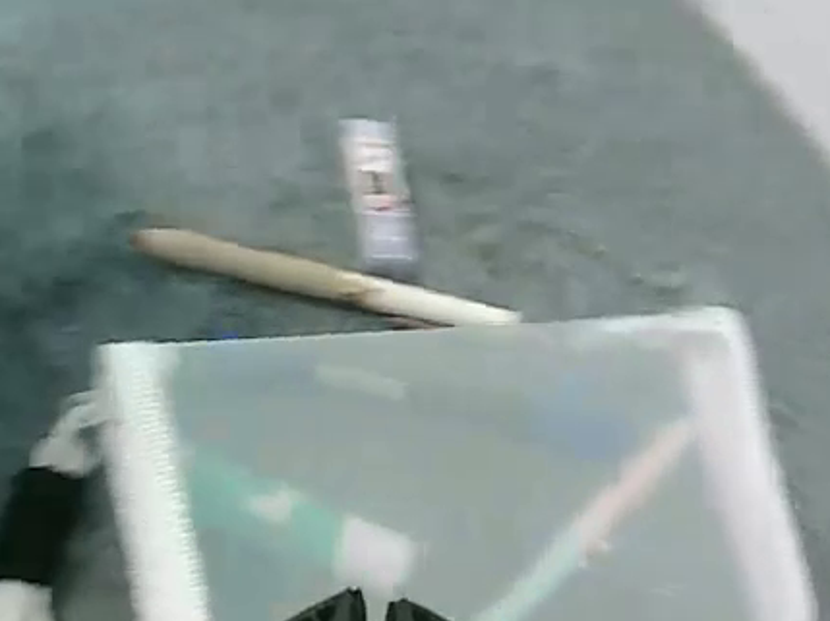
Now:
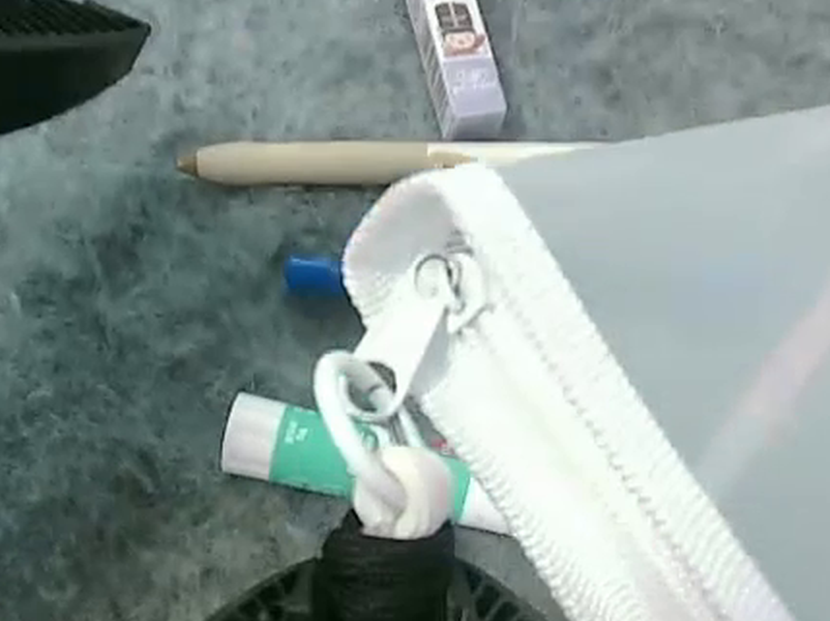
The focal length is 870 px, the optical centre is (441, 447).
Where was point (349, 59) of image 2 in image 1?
[286, 193]
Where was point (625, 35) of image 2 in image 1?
[507, 229]
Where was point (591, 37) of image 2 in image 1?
[480, 224]
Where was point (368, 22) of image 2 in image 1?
[307, 170]
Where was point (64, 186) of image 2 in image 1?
[24, 233]
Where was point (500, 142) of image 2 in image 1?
[399, 283]
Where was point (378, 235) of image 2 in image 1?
moved
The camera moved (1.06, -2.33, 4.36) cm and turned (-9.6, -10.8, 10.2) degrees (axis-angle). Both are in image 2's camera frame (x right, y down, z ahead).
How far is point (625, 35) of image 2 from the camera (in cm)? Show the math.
Same point in image 1: (507, 229)
Lens distortion: small
Corrected for the turn = (507, 229) rotated by (9.6, 10.8, -10.2) degrees = (627, 32)
Disparity in y = 32 − 35 = -3 px, too small to triangulate
Depth by eye ≈ 28.5 cm
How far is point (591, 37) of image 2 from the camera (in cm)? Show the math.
Same point in image 1: (480, 224)
Lens distortion: small
Corrected for the turn = (480, 224) rotated by (9.6, 10.8, -10.2) degrees = (597, 34)
Disparity in x = 597 − 591 = 6 px, too small to triangulate
Depth by eye ≈ 28.2 cm
